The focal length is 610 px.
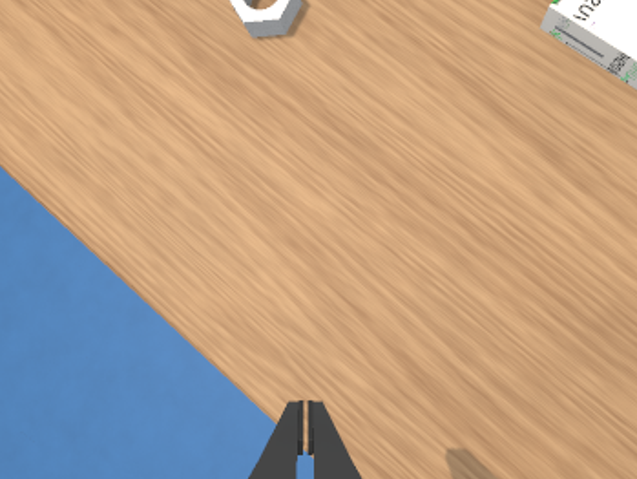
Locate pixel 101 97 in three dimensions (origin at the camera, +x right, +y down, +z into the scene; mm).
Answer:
(-121, -78, 342)

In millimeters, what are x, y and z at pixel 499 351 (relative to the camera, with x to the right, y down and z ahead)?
(86, 54, 293)

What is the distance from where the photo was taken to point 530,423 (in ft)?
0.941

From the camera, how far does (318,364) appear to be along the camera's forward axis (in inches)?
11.99

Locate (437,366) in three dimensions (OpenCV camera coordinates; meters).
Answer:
(0.057, 0.062, 0.296)

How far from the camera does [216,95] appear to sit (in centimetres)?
33.3

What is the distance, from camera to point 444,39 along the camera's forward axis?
31.9 centimetres

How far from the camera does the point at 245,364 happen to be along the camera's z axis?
1.016ft

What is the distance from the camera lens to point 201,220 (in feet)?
1.063

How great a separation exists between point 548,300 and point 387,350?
0.261 ft

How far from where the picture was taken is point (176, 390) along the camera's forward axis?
942mm

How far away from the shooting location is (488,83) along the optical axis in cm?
31.2

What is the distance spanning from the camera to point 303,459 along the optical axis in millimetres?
900
